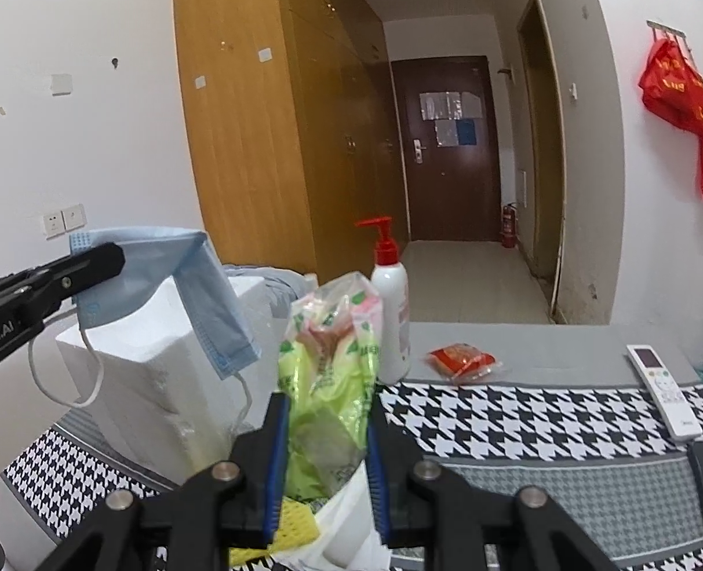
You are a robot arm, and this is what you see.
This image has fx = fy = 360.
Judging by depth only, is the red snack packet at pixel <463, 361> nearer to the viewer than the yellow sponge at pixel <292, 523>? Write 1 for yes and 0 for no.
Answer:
0
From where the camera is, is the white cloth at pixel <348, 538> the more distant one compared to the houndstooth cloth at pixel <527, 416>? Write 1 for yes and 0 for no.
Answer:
0
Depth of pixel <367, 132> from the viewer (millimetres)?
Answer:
Approximately 2395 mm
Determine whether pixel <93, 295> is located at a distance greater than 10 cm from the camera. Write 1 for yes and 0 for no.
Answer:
1
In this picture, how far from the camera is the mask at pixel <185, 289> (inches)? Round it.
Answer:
Approximately 9 in
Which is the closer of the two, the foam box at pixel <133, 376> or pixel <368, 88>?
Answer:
The foam box at pixel <133, 376>
